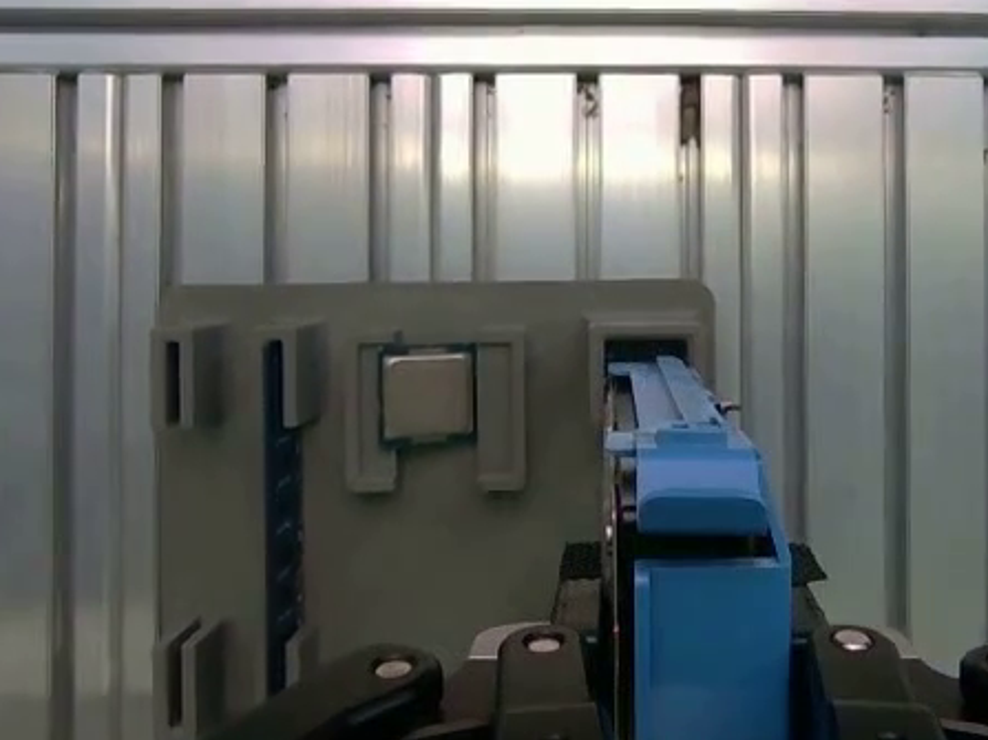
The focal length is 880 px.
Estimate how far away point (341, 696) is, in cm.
10.1
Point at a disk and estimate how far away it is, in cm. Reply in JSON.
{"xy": [699, 588], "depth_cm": 12.0}
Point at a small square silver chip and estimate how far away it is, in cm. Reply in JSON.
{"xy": [425, 392], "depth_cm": 31.8}
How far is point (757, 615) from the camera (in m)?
0.120
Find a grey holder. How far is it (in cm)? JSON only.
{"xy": [233, 588], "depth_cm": 32.3}
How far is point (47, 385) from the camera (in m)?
0.332
